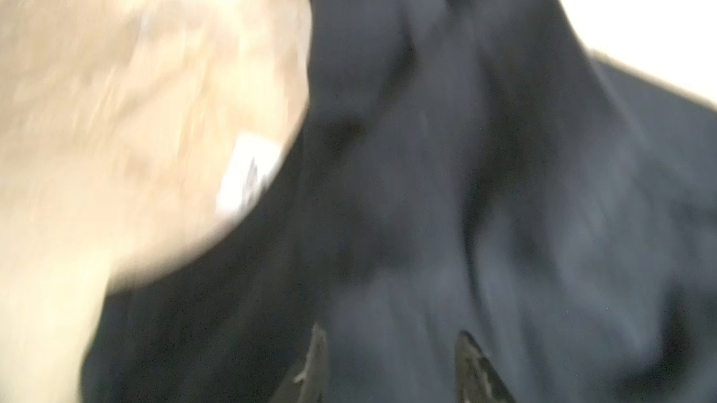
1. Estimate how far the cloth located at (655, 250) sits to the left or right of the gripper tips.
114 mm to the right
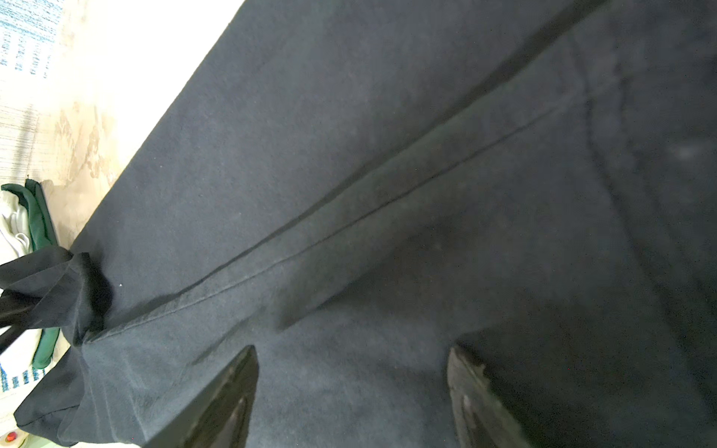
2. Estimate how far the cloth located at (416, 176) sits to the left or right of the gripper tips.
24 mm to the right
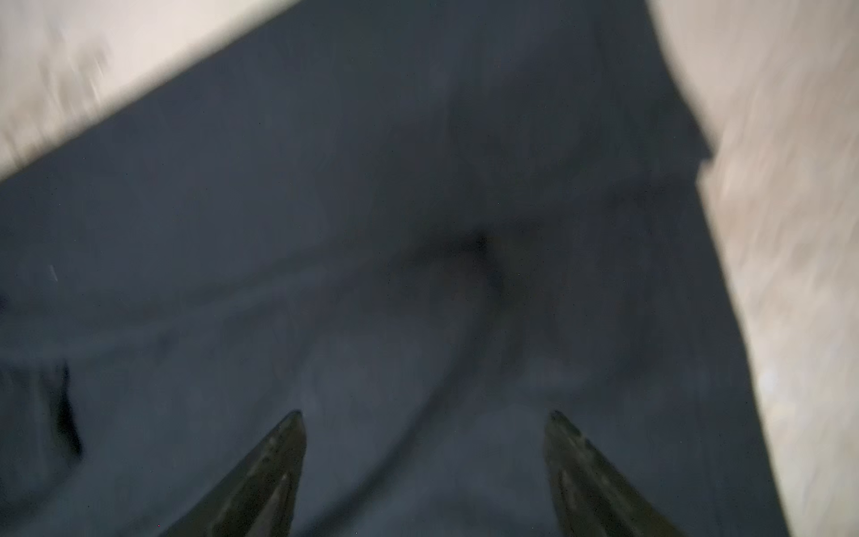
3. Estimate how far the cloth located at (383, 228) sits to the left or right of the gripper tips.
21 mm to the left
